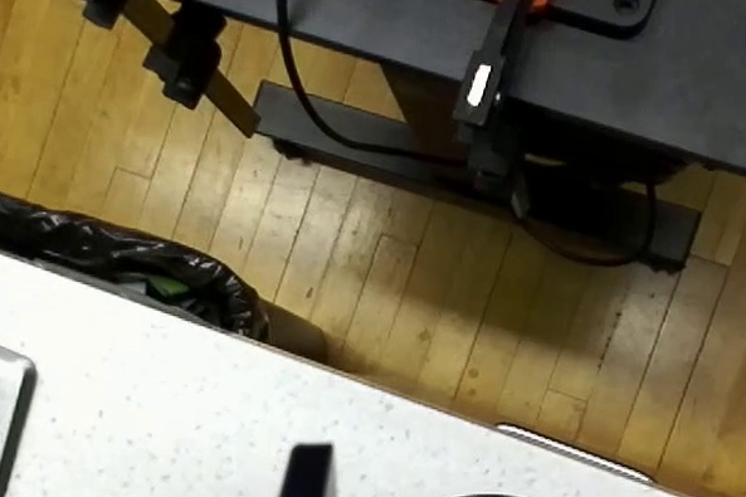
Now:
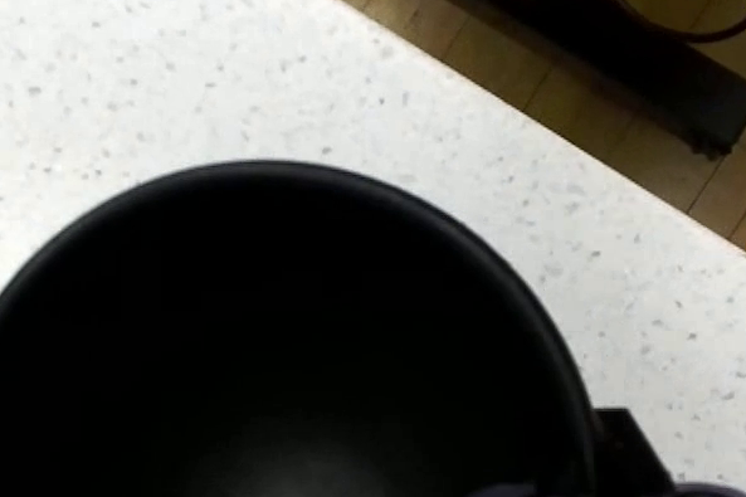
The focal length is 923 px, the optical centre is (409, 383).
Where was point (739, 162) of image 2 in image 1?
[695, 272]
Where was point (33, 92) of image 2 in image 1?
[165, 478]
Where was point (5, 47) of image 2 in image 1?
[142, 453]
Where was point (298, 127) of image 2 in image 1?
[342, 466]
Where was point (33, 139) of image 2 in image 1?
out of view
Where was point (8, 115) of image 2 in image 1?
[151, 496]
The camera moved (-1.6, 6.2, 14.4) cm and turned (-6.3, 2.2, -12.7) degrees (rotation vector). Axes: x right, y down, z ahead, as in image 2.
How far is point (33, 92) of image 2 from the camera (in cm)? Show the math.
Same point in image 1: (165, 478)
Lens distortion: small
Without the rotation = (165, 478) rotated by (6.3, -2.2, 12.7) degrees = (124, 317)
Shift in y = 317 - 92 = 225 px
Pixels from centre = 317 - 383 = -66 px
Depth = (focal length * move down - pixels from centre * move ahead) / shift = (923 * 6.2 - (-66) * 14.4) / 225 = (5722.6 - (-950.4)) / 225 = 6673 / 225 = 29.7 cm
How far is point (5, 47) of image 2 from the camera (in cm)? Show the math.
Same point in image 1: (142, 453)
Lens distortion: small
Without the rotation = (142, 453) rotated by (6.3, -2.2, 12.7) degrees = (105, 287)
Shift in y = 287 - 47 = 240 px
Pixels from centre = 287 - 383 = -96 px
Depth = (focal length * move down - pixels from centre * move ahead) / shift = (923 * 6.2 - (-96) * 14.4) / 240 = (5722.6 - (-1382.4)) / 240 = 7105 / 240 = 29.6 cm
